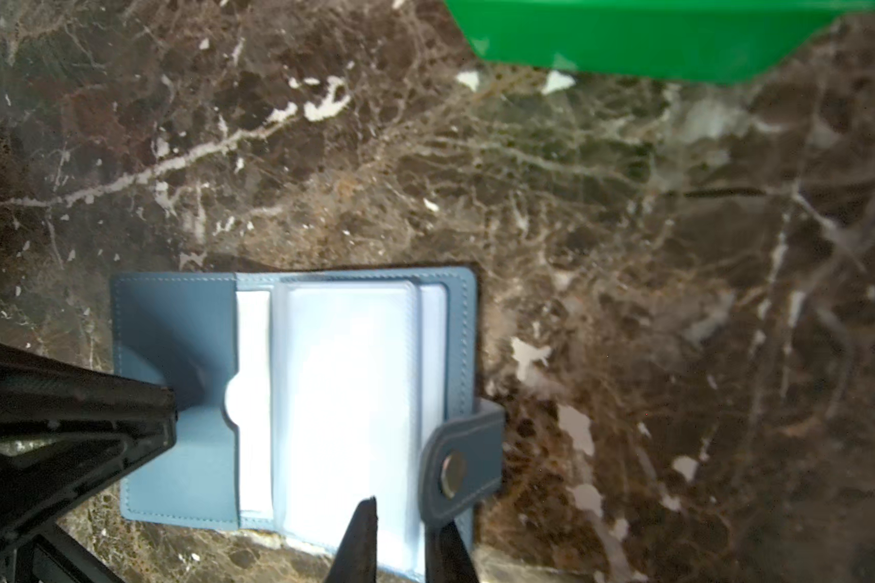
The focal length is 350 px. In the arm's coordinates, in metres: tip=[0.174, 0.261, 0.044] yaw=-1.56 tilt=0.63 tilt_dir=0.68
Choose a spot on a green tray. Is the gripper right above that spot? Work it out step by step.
Green tray: at (718, 41)
Spot straight below the gripper: (432, 470)
Offset right in the picture ≈ 0.073 m
Offset up in the picture ≈ 0.106 m
Picture right, in the arm's axes = (cos(yaw), sin(yaw)) = (cos(-1.56), sin(-1.56)) = (0.011, -1.000)
Picture up, in the arm's axes = (-sin(yaw), cos(yaw)) = (1.000, 0.011)
Move = offset right × picture right + offset up × picture up = 0.073 × (0.011, -1.000) + 0.106 × (1.000, 0.011) = (0.107, -0.072) m
Goal = tip + move = (0.174, 0.261) + (0.107, -0.072) = (0.281, 0.189) m
Length of the move = √(0.107² + (-0.072)²) = 0.129 m
Lined up (within 0.02 m)? 0.129 ≥ 0.02, so no
